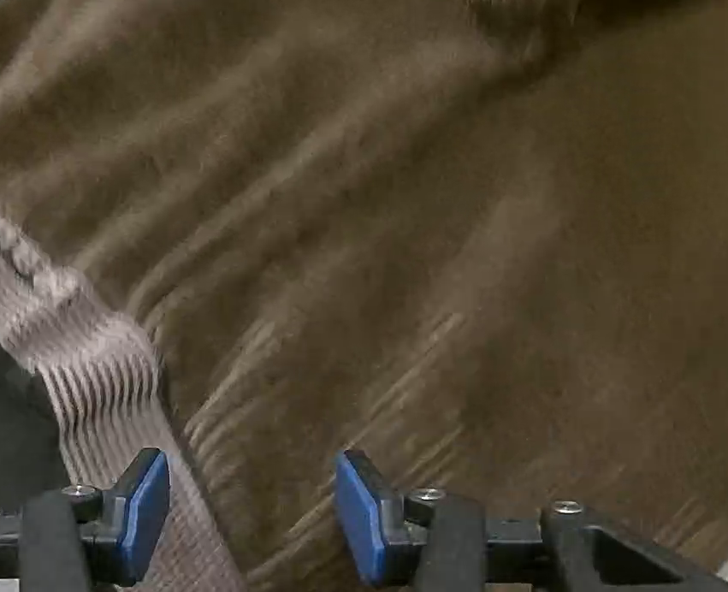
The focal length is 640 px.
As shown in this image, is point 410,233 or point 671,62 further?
point 671,62

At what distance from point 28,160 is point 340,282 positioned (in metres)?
0.128

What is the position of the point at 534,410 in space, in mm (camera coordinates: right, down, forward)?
(59, 38, 210)

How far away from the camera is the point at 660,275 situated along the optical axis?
0.792 ft

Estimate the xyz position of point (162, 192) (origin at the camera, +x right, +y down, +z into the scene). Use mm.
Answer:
(-71, -37, 215)

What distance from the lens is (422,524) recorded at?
4.03 inches

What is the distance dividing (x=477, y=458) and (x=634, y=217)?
4.94 inches

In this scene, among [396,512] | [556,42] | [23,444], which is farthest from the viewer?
[556,42]

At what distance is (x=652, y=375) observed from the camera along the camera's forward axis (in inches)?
8.79

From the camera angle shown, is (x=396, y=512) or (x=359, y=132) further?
(x=359, y=132)

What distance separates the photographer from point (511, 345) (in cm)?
21.7

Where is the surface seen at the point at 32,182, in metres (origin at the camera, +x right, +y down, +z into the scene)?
(-0.121, -0.043, 0.210)

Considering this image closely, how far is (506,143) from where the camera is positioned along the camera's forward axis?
0.250 m

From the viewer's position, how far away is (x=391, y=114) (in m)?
0.239

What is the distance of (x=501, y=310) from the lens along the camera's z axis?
0.221m

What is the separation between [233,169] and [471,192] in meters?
0.089

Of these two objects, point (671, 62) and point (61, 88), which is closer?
point (61, 88)

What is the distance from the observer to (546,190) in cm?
24.6

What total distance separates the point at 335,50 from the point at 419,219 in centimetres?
8.4

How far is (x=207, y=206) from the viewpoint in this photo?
8.48 inches

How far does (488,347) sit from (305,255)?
0.070 metres

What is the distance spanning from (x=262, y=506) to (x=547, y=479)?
0.095m

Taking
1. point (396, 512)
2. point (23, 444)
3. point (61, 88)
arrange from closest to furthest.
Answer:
point (396, 512), point (23, 444), point (61, 88)
